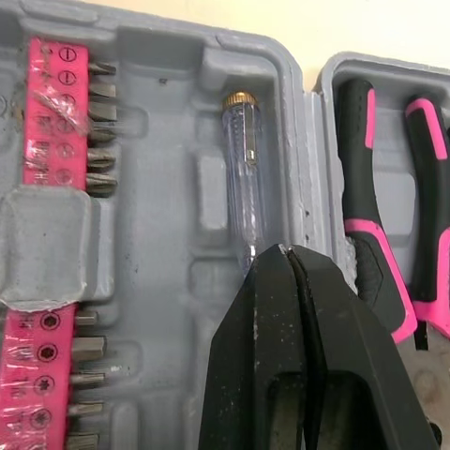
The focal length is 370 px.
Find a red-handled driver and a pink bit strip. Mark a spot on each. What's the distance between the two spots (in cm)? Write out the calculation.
Red-handled driver: pixel (441, 295), depth ~ 12.9 cm
Pink bit strip: pixel (353, 225), depth ~ 12.7 cm
Offset across the image ~ 4.1 cm
Depth offset = 12.9 - 12.7 = 0.2 cm
Distance = sqrt(offset across the image**2 + depth offset**2) = sqrt(4.1**2 + 0.2**2) = 4.1 cm
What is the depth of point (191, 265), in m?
0.11
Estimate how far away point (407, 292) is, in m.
0.12
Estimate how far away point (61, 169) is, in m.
0.10
